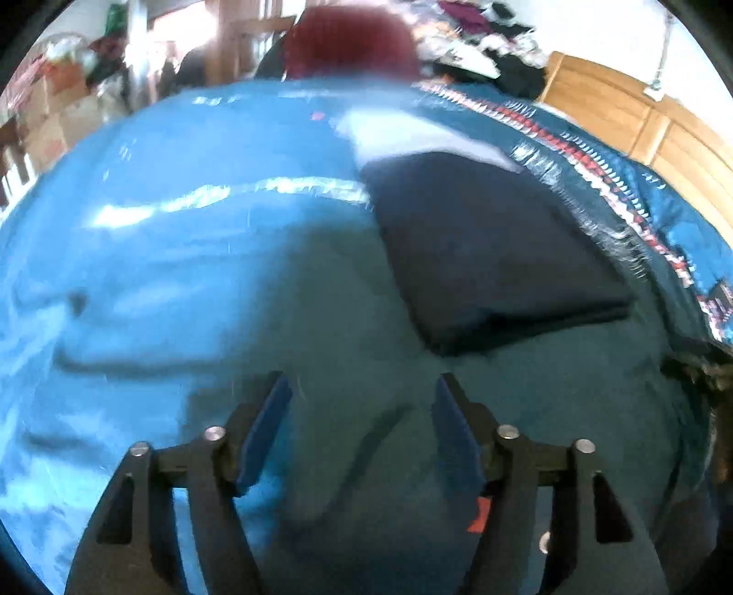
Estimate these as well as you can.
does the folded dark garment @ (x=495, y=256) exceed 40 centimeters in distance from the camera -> No
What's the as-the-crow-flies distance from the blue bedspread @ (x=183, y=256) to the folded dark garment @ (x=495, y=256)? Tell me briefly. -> About 23.2 centimeters.
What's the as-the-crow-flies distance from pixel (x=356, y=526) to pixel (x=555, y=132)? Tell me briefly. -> They're about 101.2 centimeters apart.
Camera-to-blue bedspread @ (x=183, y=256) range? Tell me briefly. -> It's 17.9 centimeters away.
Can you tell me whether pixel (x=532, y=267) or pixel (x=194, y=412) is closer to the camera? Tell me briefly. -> Pixel (x=194, y=412), I think.
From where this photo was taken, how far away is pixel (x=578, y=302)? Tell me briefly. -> The camera is 17.8 centimeters from pixel (x=578, y=302).
